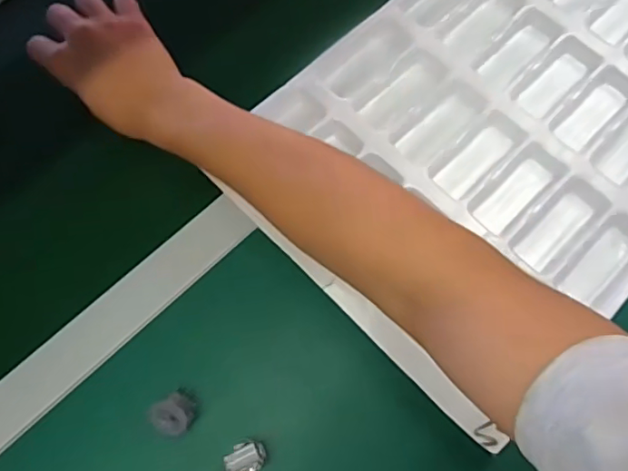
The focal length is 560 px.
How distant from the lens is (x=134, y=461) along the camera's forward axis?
396 mm

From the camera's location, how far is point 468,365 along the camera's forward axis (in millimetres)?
276

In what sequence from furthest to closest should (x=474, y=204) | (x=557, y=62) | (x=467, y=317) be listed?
(x=557, y=62), (x=474, y=204), (x=467, y=317)

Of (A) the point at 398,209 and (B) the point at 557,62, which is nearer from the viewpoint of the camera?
(A) the point at 398,209

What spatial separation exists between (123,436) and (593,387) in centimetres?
32.0

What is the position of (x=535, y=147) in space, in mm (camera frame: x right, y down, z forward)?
(188, -74, 472)

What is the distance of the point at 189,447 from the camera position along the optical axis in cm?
39.8

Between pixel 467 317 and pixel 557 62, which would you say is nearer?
pixel 467 317

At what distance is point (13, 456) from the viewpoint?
0.39 m

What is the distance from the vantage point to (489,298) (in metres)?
0.27

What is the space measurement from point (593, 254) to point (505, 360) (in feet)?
0.81

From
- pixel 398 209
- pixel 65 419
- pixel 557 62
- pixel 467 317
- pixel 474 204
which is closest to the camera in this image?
pixel 467 317

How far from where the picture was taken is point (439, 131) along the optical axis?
1.626 ft

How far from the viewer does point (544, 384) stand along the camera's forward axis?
9.31 inches

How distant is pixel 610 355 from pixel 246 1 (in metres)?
0.91

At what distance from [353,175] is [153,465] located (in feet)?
0.83

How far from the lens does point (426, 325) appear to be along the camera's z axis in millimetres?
297

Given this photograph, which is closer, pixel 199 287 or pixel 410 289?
pixel 410 289

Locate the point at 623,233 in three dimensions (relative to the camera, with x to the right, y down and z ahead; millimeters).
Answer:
(258, -1, 463)

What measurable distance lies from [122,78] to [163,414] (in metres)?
0.25

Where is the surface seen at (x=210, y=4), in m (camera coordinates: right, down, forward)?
(-0.177, -0.392, 0.960)

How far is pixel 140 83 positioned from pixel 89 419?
0.25 meters

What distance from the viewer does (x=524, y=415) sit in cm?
24.0
